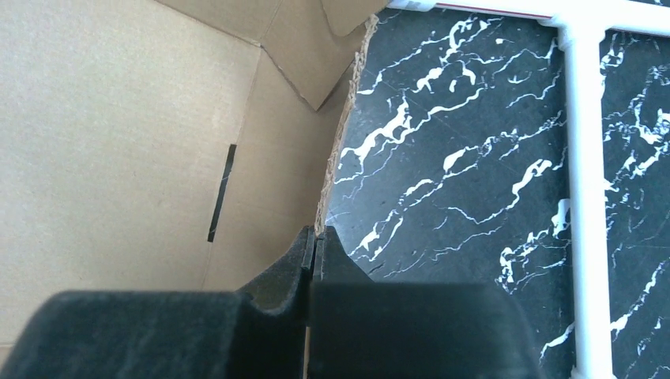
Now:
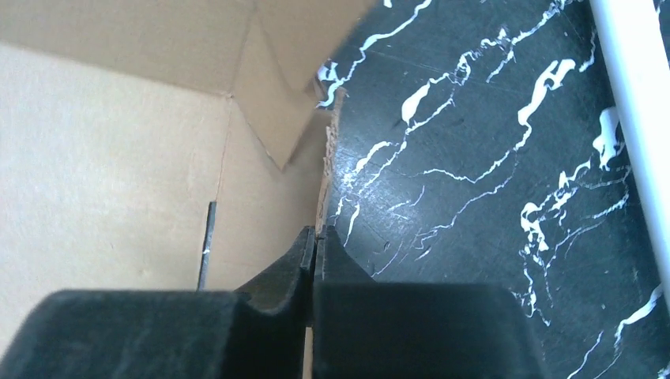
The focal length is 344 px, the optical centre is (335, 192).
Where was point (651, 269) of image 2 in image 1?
[570, 311]
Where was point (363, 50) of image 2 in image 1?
[429, 114]
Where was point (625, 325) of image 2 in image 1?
[548, 347]
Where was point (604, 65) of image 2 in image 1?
[567, 170]
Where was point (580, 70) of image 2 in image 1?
[553, 169]
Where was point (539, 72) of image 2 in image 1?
[530, 163]
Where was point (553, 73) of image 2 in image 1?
[538, 166]
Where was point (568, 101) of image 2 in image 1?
[543, 187]
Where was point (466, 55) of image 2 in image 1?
[491, 138]
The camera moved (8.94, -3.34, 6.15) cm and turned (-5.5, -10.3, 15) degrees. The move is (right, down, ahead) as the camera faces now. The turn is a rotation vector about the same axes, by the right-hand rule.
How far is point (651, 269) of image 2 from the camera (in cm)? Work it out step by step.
Same point in image 1: (570, 311)
Lens distortion: small
With the camera's turn undone = (570, 311) rotated by (5.5, 10.3, -15) degrees = (691, 210)
Shift in y = 210 - 269 = -59 px
Pixels from centre = 210 - 192 = 18 px
Depth = (focal length * move down - pixels from centre * move ahead) / shift = (344 * (-3.34) - 18 * 6.15) / (-59) = (-1148.96 - 110.7) / (-59) = -1259.66 / (-59) = 21.4 cm
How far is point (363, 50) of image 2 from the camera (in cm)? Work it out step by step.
Same point in image 1: (429, 114)
Lens distortion: small
With the camera's turn undone = (429, 114) rotated by (5.5, 10.3, -15) degrees = (472, 40)
Shift in x = 472 - 363 = 109 px
Pixels from centre = 472 - 335 = 137 px
Depth = (focal length * move right - pixels from centre * move ahead) / shift = (344 * 8.94 - 137 * 6.15) / 109 = (3075.36 - 842.55) / 109 = 2232.81 / 109 = 20.5 cm
